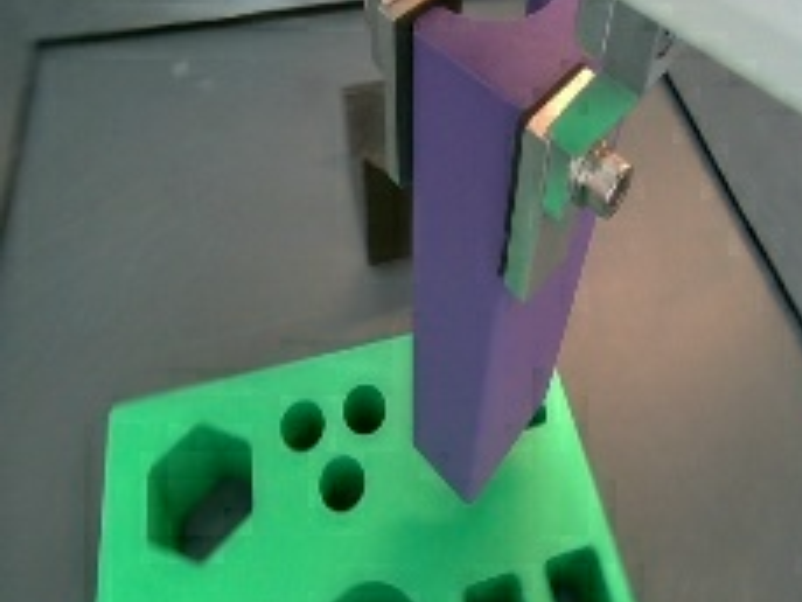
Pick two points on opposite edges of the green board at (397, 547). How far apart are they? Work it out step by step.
Actual size ≈ 23.1 cm
Opposite edges: (103, 547), (614, 547)
Size in the image = 614 - 103 = 511 px
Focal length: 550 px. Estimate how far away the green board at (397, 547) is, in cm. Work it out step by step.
Depth = focal length * actual size / size in the image = 550 * 23.1 / 511 = 24.9 cm
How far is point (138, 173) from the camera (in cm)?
40.8
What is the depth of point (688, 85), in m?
0.48
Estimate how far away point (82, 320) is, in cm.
35.0
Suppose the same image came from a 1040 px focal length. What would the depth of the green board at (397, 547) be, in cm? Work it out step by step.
Depth = focal length * actual size / size in the image = 1040 * 23.1 / 511 = 47.0 cm
